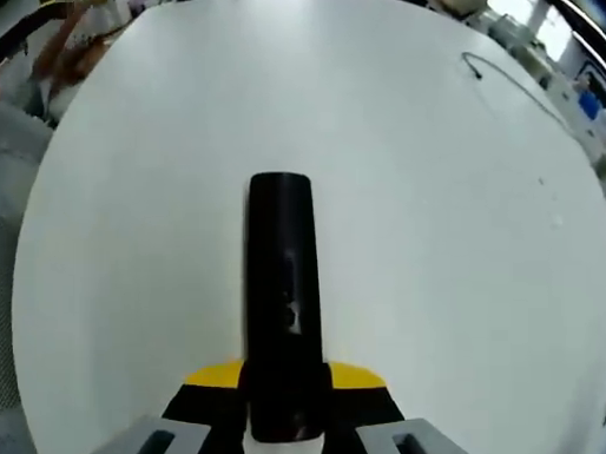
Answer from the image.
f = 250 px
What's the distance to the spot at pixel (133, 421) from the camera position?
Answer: approx. 9.3 centimeters
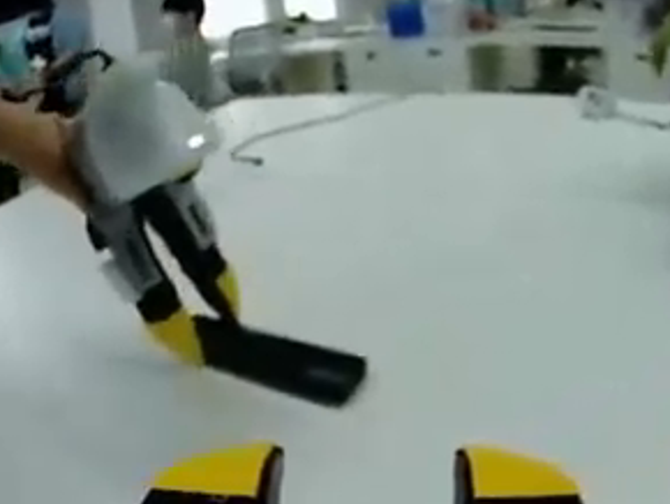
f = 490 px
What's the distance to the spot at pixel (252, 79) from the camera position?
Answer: approx. 310.5 centimeters
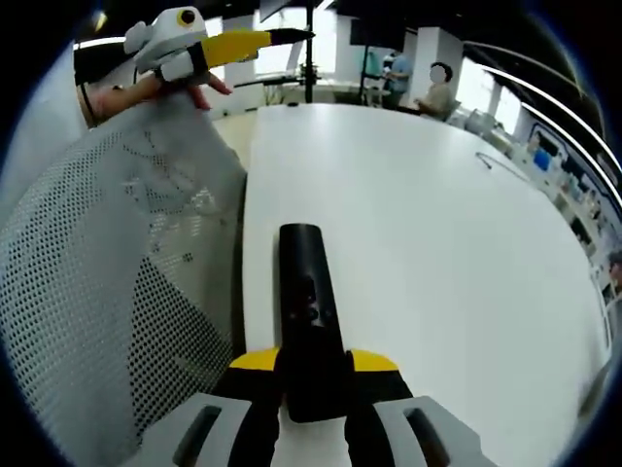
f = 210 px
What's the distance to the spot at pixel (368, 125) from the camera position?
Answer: approx. 45.9 centimeters
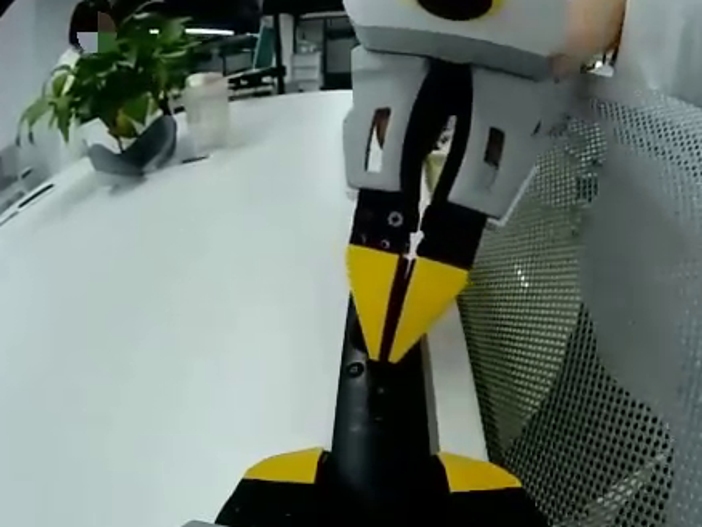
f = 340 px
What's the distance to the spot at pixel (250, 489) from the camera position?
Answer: approx. 7.4 centimeters
